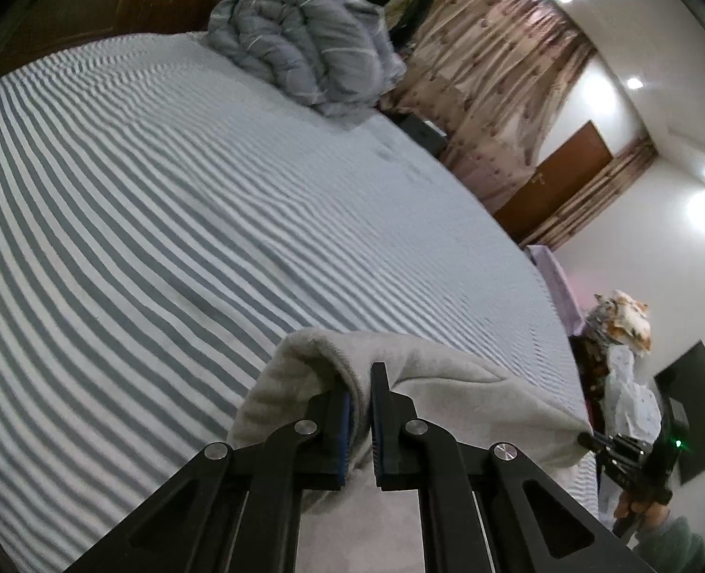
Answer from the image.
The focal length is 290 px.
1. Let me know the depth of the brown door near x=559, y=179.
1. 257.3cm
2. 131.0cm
1
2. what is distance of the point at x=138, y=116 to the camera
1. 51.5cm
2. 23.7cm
2
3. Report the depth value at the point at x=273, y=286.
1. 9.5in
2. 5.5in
1
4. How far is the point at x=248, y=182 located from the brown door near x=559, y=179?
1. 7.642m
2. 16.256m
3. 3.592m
3
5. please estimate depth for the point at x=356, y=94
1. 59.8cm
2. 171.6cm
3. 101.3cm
1
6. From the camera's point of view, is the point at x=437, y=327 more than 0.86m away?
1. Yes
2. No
2
